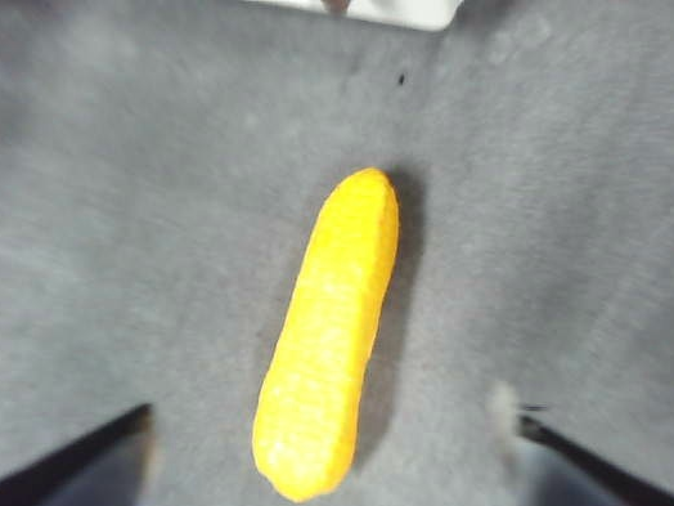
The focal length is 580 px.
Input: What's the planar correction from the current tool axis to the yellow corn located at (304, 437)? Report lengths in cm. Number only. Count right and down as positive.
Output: (-1.0, 5.3)
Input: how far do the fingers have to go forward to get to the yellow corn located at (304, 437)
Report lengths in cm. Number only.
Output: 7.1
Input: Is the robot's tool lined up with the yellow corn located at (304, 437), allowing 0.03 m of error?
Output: no
